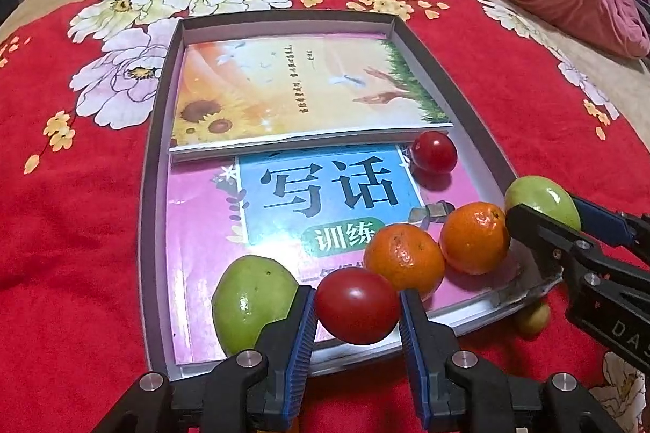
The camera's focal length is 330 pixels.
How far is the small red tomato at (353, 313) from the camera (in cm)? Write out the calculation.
Physical size ≈ 2.6 cm
Endpoints: (343, 340), (370, 272)
Size in pixels = √((370 - 343)² + (340 - 272)²) = 73 px
Depth = focal length · physical size / size in pixels = 330 · 2.6 / 73 = 11.8 cm
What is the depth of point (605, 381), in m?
0.165
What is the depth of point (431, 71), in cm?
27.7
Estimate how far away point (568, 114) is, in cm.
32.0
